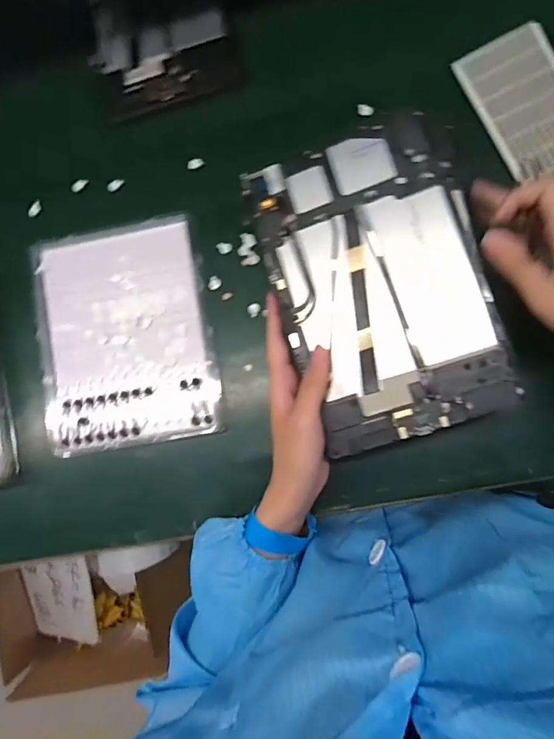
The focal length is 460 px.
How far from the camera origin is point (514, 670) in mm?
211

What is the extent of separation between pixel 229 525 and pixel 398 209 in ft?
0.966

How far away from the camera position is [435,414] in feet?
1.137

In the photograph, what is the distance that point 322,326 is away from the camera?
368 mm

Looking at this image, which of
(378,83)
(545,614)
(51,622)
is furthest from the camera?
(51,622)

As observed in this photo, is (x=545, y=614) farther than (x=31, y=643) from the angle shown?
No

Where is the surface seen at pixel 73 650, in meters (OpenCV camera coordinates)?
(-0.399, 0.552, 0.909)

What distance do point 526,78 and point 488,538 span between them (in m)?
0.408

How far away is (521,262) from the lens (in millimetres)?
332

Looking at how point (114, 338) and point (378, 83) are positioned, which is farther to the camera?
point (378, 83)

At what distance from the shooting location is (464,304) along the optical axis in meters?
0.349

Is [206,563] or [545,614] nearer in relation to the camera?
[545,614]

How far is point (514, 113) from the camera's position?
1.412 feet

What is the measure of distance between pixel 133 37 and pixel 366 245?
14.17 inches

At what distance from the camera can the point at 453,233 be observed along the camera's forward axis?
0.351 metres

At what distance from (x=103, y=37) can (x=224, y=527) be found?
1.665 ft

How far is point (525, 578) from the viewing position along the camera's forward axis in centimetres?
26.1

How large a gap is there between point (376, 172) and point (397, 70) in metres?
0.322

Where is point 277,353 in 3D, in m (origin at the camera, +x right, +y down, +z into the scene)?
(0.000, -0.013, 0.376)

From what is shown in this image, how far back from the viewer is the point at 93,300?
1.498 ft

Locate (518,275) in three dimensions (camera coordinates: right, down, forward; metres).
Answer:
(0.175, -0.068, 0.335)

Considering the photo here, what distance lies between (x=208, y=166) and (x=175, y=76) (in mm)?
97

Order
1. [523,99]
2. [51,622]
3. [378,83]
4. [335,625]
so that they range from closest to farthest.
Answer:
[335,625], [523,99], [378,83], [51,622]
